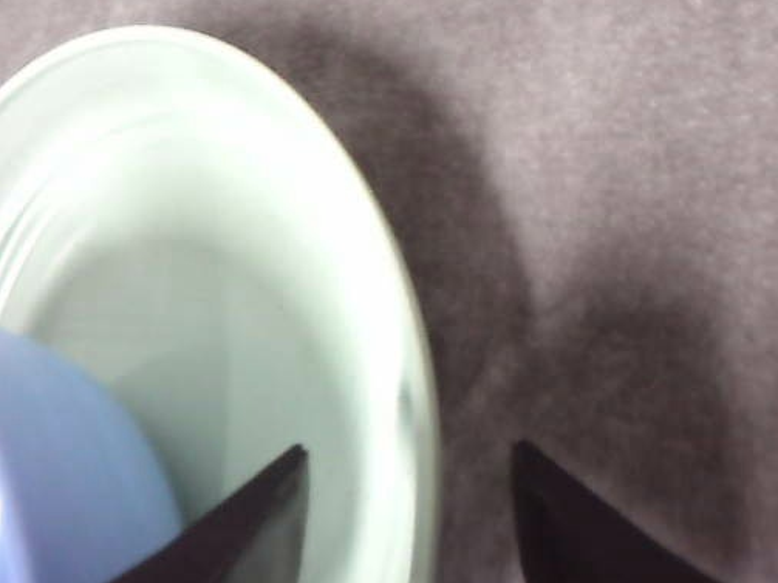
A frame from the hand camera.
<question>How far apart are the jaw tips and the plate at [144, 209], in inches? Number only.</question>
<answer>4</answer>
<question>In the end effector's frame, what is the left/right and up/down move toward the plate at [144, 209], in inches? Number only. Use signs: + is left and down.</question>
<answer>[3, -1]</answer>
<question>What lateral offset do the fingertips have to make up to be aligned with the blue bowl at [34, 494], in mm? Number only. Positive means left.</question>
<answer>63</answer>
